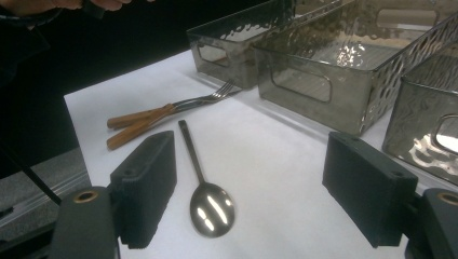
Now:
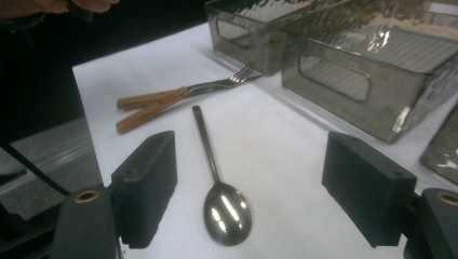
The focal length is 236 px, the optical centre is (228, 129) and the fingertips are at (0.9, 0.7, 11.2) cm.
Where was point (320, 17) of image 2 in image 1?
[288, 35]
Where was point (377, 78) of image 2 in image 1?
[335, 79]
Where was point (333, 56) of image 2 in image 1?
[298, 65]
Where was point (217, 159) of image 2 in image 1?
[202, 164]
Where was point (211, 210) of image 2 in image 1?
[197, 210]
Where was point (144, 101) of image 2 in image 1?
[132, 120]
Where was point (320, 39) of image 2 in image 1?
[290, 53]
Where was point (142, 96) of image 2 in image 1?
[130, 115]
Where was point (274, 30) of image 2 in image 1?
[249, 48]
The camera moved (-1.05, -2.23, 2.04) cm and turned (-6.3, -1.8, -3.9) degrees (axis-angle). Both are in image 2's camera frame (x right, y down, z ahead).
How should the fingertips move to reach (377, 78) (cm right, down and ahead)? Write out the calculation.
Same point in image 1: (335, 79)
Lens distortion: small
Without the rotation = (335, 79) rotated by (6.3, 1.8, 3.9) degrees = (352, 58)
Parallax in x = 352 - 377 = -25 px
Pixels from centre = 352 - 228 = 124 px
Depth = (focal length · move right - pixels from centre · move ahead) / parallax = (236 · (-1.05) - 124 · 2.04) / (-25) = (-247.8 - 252.96) / (-25) = -500.76 / (-25) = 20.0 cm
Right of the camera ≈ 12.8 cm
Down from the camera ≈ -4.4 cm
Offset = (right, down, depth) - fingertips = (12.8, -4.4, 20.0) - (0.9, 0.7, 11.2) = (11.9, -5.1, 8.8) cm
Is that point where the fingertips would close? no
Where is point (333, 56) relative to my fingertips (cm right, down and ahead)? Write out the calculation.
Same point in image 1: (298, 65)
Lens distortion: small
Without the rotation = (298, 65) rotated by (6.3, 1.8, 3.9) degrees = (314, 41)
Parallax in x = 314 - 333 = -19 px
Pixels from centre = 314 - 228 = 86 px
Depth = (focal length · move right - pixels from centre · move ahead) / parallax = (236 · (-1.05) - 86 · 2.04) / (-19) = (-247.8 - 175.44) / (-19) = -423.24 / (-19) = 22.3 cm
Right of the camera = (x - centre x) · depth / focal length = (333 - 228) · 22.3 / 236 = 9.9 cm
Down from the camera = (y - centre y) · depth / focal length = (56 - 129) · 22.3 / 236 = -6.9 cm
Offset = (right, down, depth) - fingertips = (9.9, -6.9, 22.3) - (0.9, 0.7, 11.2) = (9.0, -7.6, 11.1) cm
Is that point where the fingertips would close? no
